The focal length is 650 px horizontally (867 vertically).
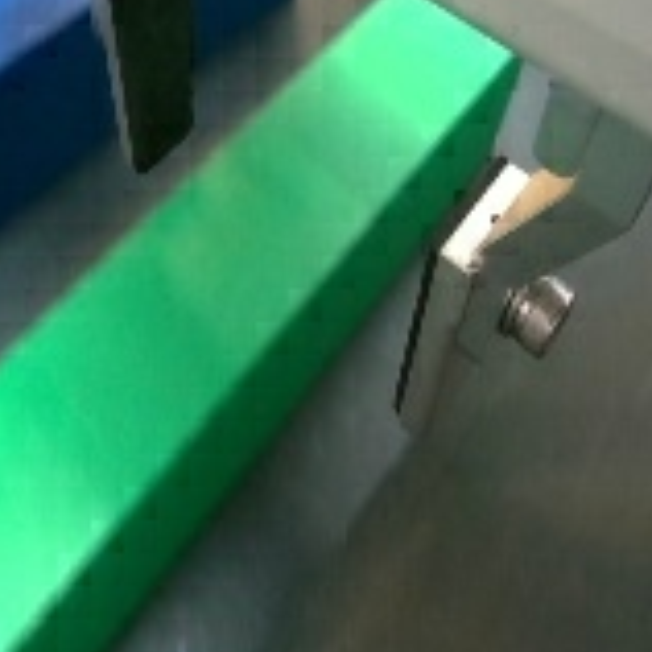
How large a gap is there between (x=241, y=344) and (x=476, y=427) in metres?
0.056

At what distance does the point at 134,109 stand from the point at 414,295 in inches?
3.49

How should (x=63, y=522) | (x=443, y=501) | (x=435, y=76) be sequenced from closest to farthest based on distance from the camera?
(x=63, y=522), (x=443, y=501), (x=435, y=76)

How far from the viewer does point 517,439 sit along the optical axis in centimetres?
14.0

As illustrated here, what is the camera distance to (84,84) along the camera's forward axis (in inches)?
7.39

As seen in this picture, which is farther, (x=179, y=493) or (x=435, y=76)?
(x=435, y=76)

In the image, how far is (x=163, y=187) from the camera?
20.0cm

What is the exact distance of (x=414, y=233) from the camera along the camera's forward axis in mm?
192

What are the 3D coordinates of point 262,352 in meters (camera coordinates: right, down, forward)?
(-0.014, 0.004, 0.136)

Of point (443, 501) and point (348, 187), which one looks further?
point (348, 187)

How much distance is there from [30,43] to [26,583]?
11.3 cm

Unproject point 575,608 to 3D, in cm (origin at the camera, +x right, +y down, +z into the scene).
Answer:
(3.9, 3.4, 10.5)

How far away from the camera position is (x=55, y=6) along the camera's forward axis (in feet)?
0.573

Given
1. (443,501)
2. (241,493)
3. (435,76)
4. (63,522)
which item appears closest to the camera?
(63,522)

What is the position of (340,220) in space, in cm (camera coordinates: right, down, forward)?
(0.3, -1.8, 15.4)

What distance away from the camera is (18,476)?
4.51 inches

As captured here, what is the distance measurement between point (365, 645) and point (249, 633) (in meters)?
0.036

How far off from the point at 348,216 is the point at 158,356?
5.2cm

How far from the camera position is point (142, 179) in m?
0.200

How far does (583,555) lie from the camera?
112mm

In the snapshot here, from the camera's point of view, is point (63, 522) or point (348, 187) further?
point (348, 187)

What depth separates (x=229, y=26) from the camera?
230 millimetres

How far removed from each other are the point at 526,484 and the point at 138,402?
0.254ft
